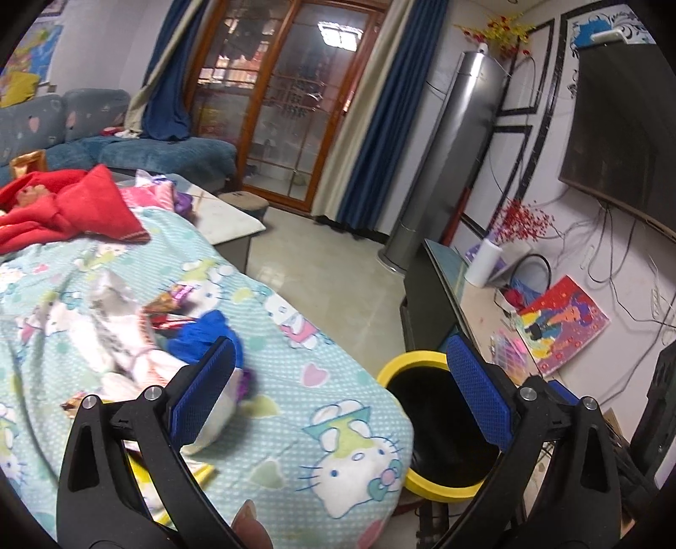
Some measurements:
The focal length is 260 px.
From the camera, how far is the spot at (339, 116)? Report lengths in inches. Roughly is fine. 78 in.
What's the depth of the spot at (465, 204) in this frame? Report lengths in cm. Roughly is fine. 177 cm.
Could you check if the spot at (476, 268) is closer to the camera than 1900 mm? Yes.
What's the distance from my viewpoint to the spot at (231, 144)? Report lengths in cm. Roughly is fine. 218 cm.
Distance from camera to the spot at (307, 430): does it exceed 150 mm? Yes.
